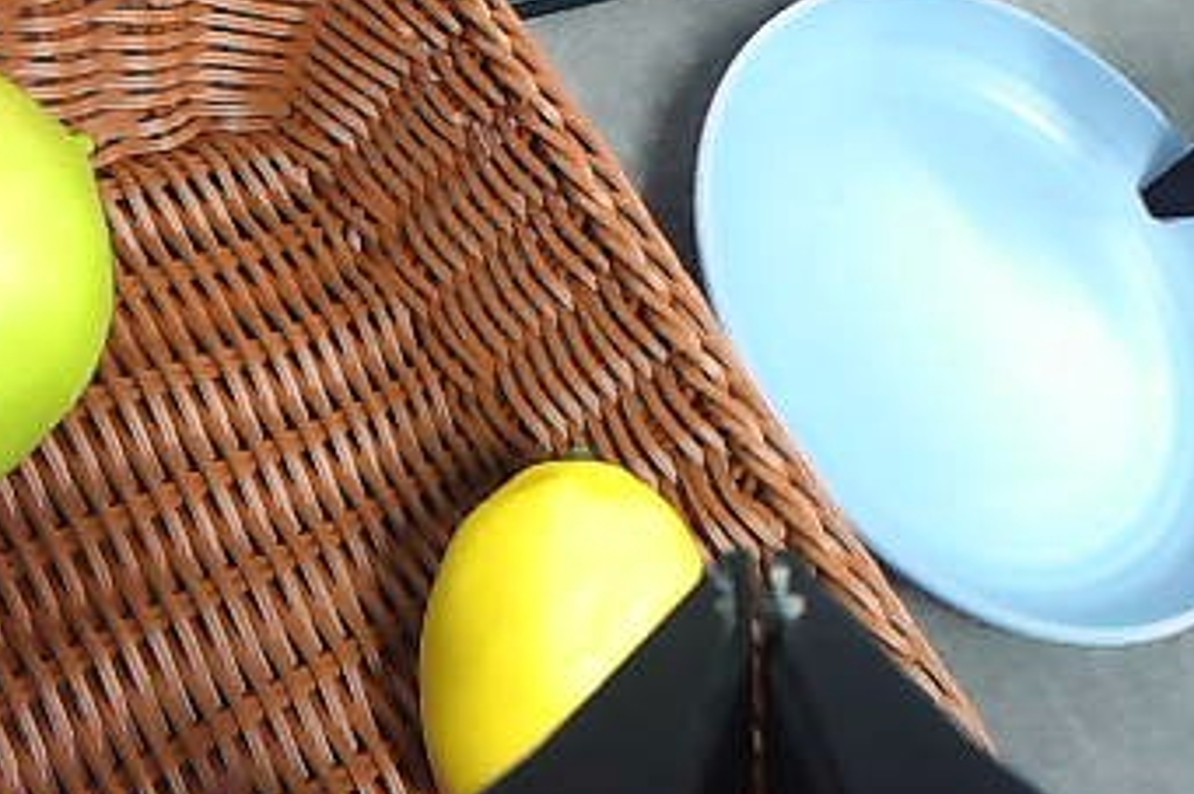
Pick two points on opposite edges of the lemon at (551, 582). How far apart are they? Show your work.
Physical span ≈ 5.9 cm
Endpoints: (421, 713), (649, 486)
Span in the image = √((649 - 421)² + (713 - 486)²) = 322 px
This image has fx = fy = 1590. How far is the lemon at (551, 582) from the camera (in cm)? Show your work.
Depth = focal length × physical span / span in the image = 1590 × 5.9 / 322 = 29.1 cm
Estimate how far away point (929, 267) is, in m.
0.46
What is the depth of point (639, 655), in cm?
10.9
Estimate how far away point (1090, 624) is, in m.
0.42
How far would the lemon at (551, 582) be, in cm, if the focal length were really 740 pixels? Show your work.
Depth = focal length × physical span / span in the image = 740 × 5.9 / 322 = 13.6 cm
